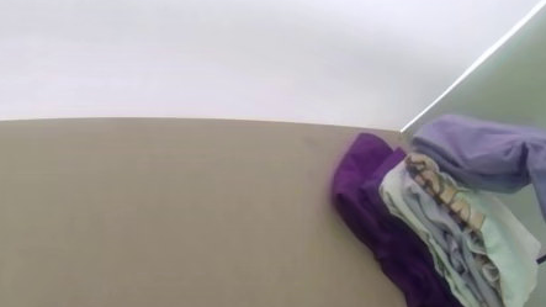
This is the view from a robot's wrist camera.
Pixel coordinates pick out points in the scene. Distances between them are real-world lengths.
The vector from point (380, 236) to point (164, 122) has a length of 0.347 m.
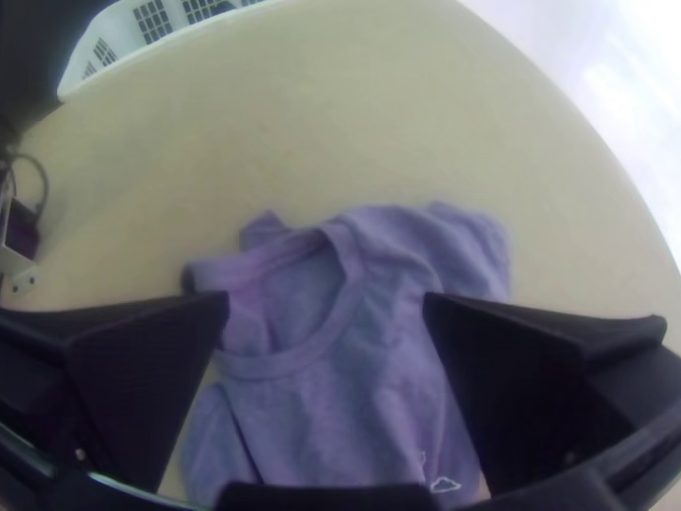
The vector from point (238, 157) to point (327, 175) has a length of 0.085 m.
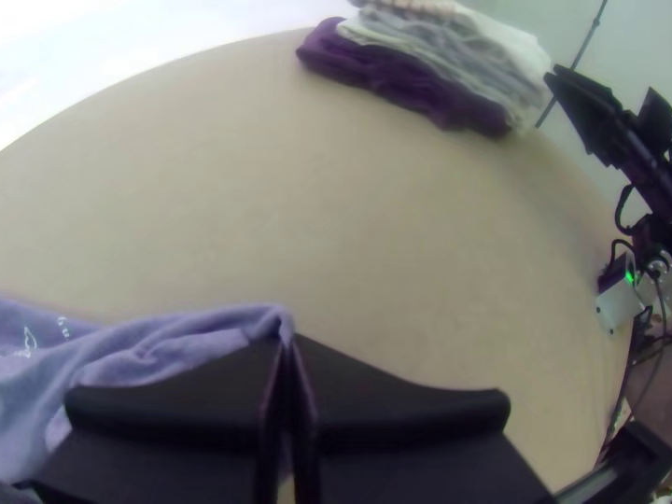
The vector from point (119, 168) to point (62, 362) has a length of 0.197 m.
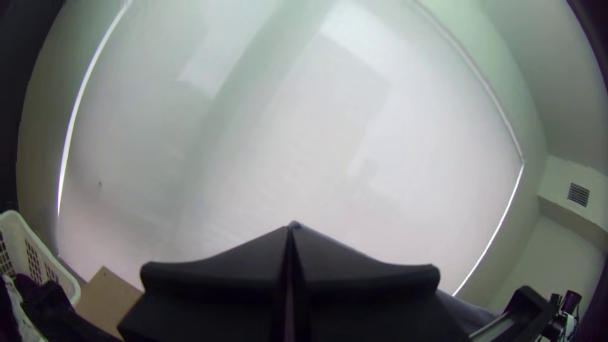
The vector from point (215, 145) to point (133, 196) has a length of 0.303 m.
